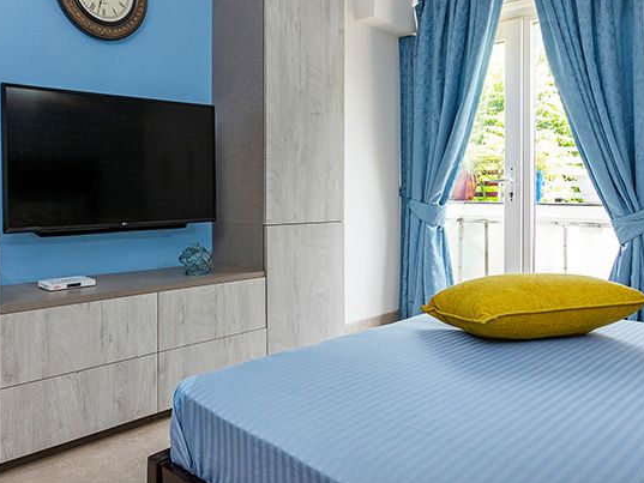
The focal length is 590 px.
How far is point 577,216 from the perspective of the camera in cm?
390

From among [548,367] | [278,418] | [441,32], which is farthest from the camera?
[441,32]

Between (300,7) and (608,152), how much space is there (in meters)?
1.90

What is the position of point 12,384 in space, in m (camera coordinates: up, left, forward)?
(-0.52, 1.13, 2.08)

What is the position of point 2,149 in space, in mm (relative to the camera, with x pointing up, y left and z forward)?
(362, 1261, 2161)

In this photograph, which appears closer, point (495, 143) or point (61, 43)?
point (61, 43)

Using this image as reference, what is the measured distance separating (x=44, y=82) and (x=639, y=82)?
10.1 feet

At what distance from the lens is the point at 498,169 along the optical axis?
165 inches

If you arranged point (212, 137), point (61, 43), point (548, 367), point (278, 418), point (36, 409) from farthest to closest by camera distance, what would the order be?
1. point (212, 137)
2. point (61, 43)
3. point (36, 409)
4. point (548, 367)
5. point (278, 418)

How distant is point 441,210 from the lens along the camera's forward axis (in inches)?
168

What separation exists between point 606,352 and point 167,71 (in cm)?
241

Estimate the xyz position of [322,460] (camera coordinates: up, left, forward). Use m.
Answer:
(-0.35, 0.01, 1.00)

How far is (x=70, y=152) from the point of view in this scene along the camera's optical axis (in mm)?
2421

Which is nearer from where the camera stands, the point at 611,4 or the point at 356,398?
the point at 356,398

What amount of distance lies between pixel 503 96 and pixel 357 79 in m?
0.98

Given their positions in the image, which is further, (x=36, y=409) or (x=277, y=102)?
(x=277, y=102)

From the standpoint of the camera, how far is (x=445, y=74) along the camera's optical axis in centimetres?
408

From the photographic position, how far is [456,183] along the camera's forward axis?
14.5 ft

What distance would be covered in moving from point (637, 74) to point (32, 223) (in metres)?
3.17

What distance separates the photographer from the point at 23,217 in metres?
2.27

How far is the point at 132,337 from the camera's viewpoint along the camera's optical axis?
2.46m

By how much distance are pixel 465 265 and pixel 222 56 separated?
2330mm

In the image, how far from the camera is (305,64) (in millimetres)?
3296
